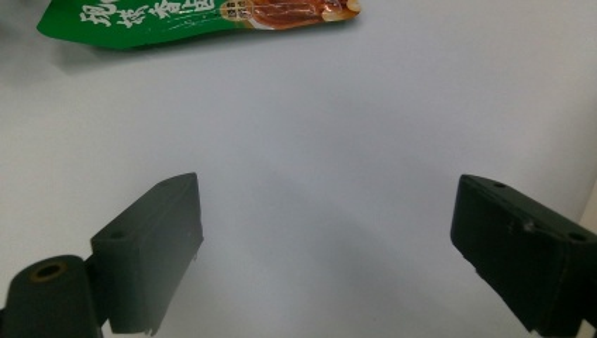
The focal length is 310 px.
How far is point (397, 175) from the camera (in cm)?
16.6
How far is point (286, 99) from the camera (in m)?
0.195
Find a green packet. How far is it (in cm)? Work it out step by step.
Location: (113, 24)
Endpoints: (38, 24), (310, 24)
Apparent size = 310 - 38 = 272 px
Real size: about 18.5 cm
Depth = focal length * real size / apparent size = 310 * 18.5 / 272 = 21.1 cm
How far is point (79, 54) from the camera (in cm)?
22.3
